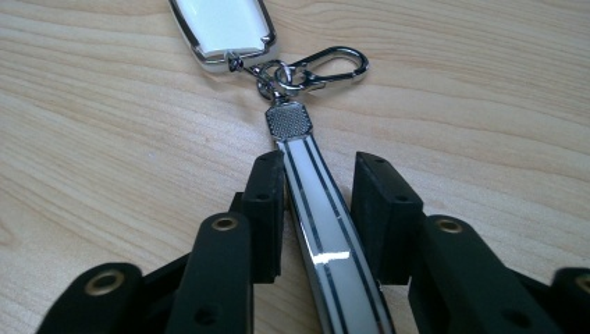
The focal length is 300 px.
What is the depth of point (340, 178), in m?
0.117
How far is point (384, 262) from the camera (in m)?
0.074
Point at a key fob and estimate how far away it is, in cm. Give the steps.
Location: (226, 25)
Edges: (185, 36), (276, 36)
Span in pixels = 276 - 185 = 91 px
Actual span ≈ 3.9 cm
Depth = focal length × actual span / span in pixels = 300 × 3.9 / 91 = 12.9 cm
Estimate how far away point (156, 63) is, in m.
0.141
